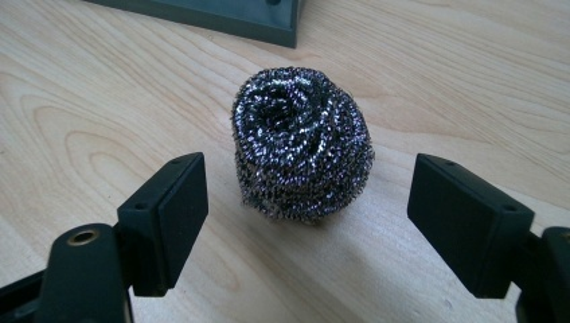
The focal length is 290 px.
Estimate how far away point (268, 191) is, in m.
0.104
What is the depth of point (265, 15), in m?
0.179
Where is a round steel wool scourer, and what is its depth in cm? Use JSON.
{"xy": [305, 151], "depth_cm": 9.7}
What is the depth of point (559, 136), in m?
0.157
